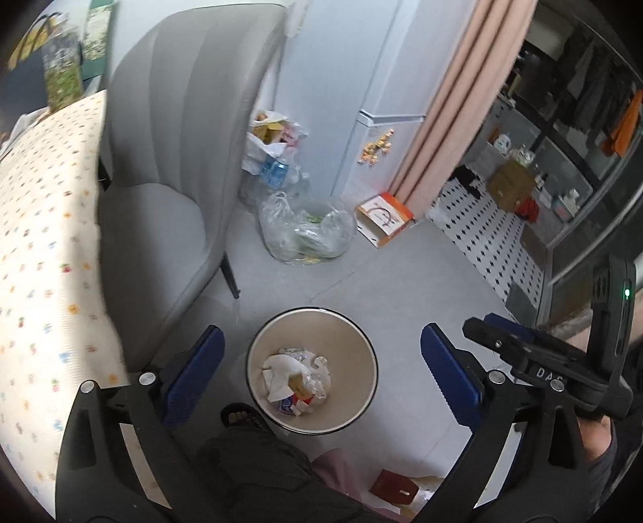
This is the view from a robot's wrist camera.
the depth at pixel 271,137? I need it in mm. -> It's about 959 millimeters away.
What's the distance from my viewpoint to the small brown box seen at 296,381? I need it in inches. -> About 22.9 inches.
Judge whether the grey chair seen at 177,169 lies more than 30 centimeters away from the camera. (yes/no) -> Yes.
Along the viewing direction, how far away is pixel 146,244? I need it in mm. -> 431 millimeters or so.
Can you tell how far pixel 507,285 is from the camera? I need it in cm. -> Somewhere near 128.8 centimeters.
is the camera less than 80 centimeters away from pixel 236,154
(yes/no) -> Yes.
